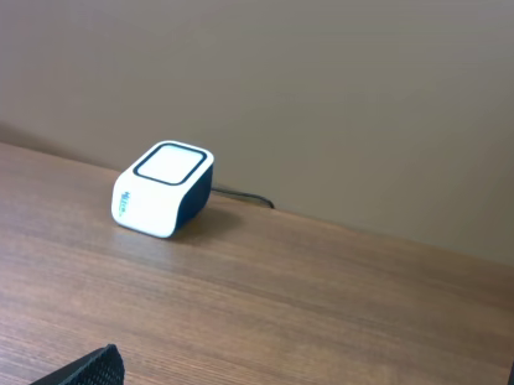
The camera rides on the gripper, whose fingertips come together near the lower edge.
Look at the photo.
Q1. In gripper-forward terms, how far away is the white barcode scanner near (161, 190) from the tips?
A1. 38.0 cm

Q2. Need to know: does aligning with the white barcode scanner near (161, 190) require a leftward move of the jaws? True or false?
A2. true

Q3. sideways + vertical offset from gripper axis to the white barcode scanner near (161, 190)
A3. 18.8 cm left, 9.4 cm down

